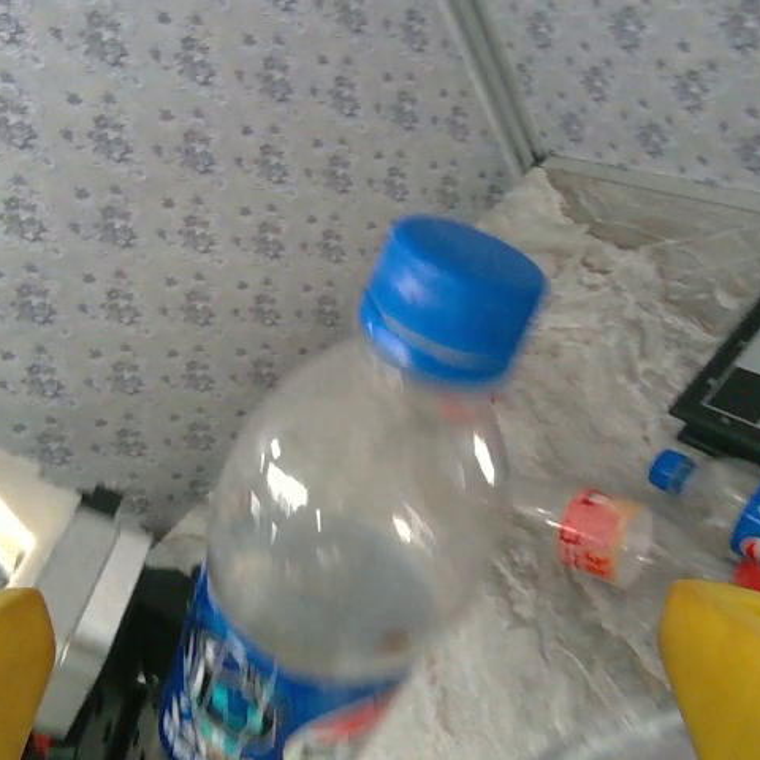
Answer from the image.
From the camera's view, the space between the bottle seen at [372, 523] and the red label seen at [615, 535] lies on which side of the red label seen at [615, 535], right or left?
left
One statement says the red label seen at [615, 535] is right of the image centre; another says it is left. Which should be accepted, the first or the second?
the first
